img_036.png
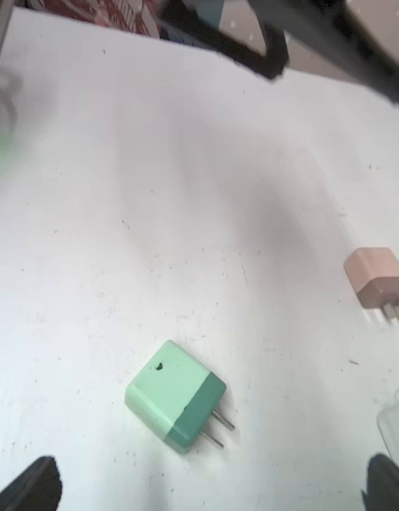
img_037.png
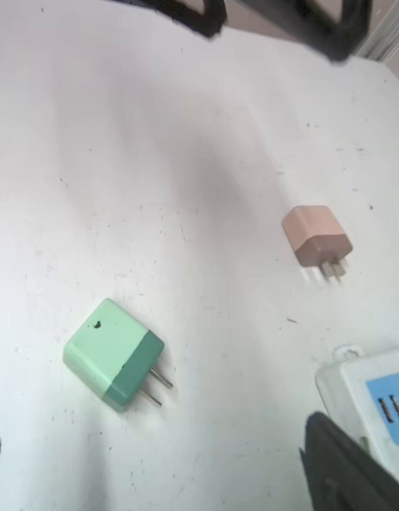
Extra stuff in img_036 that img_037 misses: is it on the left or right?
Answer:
Left
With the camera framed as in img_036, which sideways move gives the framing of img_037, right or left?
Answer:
Right
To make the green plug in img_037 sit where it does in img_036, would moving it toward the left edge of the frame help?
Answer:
No
